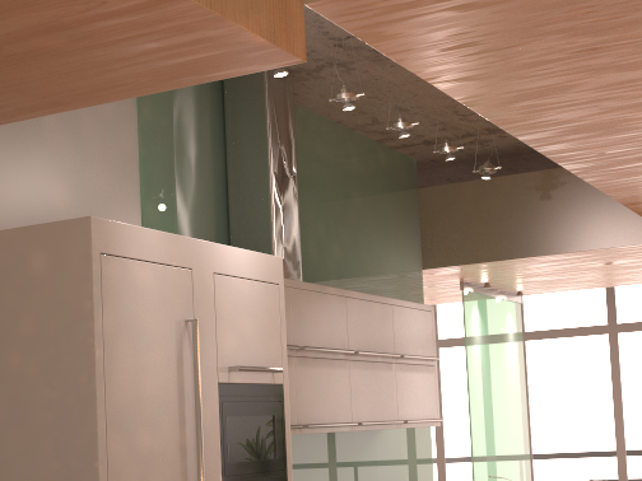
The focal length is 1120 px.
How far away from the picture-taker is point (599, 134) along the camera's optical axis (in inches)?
196

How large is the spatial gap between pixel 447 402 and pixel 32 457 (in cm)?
890

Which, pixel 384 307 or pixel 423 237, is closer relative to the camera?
pixel 384 307

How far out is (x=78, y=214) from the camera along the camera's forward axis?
15.8 feet

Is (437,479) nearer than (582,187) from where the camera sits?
No

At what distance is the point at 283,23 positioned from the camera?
10.8 feet

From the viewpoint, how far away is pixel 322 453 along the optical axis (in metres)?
6.28

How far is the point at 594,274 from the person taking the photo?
331 inches

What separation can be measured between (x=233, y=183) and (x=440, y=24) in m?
2.30

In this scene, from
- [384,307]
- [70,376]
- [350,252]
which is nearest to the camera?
[70,376]

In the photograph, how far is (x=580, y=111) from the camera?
4.61 m

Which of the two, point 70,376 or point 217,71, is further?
point 70,376

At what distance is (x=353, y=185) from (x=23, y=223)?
2.85 metres

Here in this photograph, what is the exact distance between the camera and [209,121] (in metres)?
5.73

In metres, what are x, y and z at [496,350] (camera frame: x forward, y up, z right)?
(8.98, -0.89, 1.41)

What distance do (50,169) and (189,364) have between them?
1.11 meters

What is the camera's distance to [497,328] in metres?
9.06

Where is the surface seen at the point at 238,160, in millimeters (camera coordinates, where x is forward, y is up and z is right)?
(5707, 390, -401)

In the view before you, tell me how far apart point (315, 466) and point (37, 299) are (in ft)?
8.96

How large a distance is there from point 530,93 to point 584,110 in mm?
368

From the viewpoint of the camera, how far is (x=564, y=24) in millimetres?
3612

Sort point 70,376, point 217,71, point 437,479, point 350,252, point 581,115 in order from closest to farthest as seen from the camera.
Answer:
point 217,71, point 70,376, point 581,115, point 350,252, point 437,479

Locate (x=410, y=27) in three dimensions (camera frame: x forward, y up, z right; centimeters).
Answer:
(361, 67, 29)
